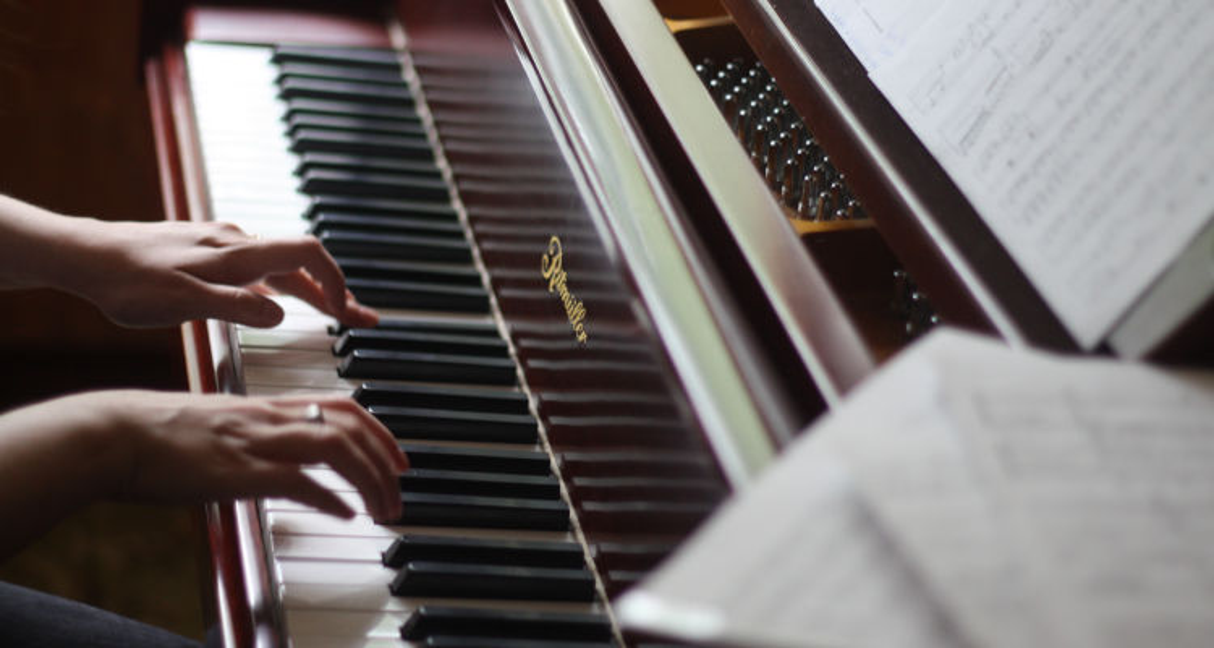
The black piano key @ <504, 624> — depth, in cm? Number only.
89.4
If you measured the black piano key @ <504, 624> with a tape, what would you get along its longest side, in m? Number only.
0.090
